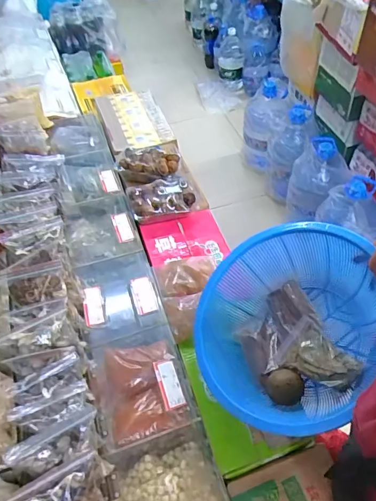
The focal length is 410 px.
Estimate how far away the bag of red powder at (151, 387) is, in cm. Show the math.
Edge pixels: (136, 346), (149, 437)
Physical span ≈ 16.2 cm
Span in pixels = √((149 − 136)² + (437 − 346)²) = 92 px
Distance from the camera = focal length × physical span ÷ span in pixels = 410 × 16.2 ÷ 92 = 72.2 cm
